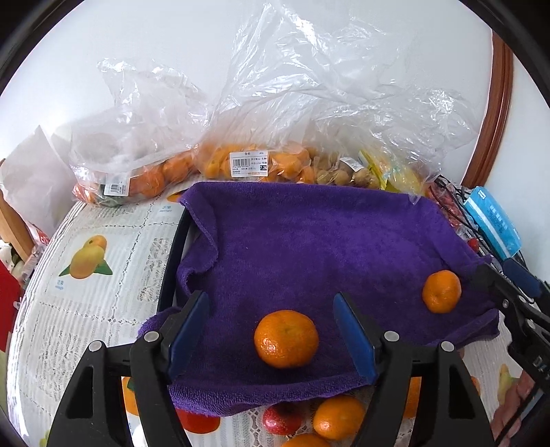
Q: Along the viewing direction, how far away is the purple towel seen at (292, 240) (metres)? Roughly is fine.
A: Looks like 0.22 m.
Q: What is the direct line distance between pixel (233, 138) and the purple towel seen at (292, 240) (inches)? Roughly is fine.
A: Close to 6 in.
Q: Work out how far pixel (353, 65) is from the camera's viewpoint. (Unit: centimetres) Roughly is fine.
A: It's 10 cm away.
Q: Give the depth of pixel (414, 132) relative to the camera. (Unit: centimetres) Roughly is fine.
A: Close to 17 cm.
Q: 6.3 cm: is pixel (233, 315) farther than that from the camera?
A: yes
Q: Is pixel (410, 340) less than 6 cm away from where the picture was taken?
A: no
